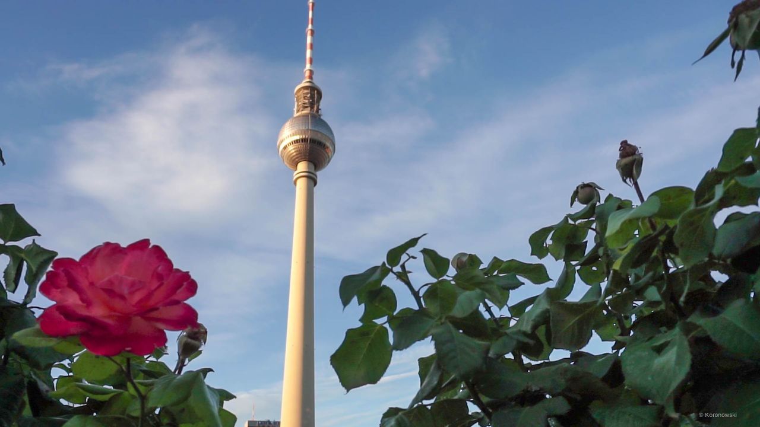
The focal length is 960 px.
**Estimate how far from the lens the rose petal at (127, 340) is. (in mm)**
approximately 602 millimetres

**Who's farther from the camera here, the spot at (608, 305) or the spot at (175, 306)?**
the spot at (608, 305)

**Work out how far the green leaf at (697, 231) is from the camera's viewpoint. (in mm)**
approximately 625 millimetres

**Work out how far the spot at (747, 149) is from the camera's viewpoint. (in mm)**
approximately 637 millimetres

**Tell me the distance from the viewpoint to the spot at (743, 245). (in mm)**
approximately 626 millimetres

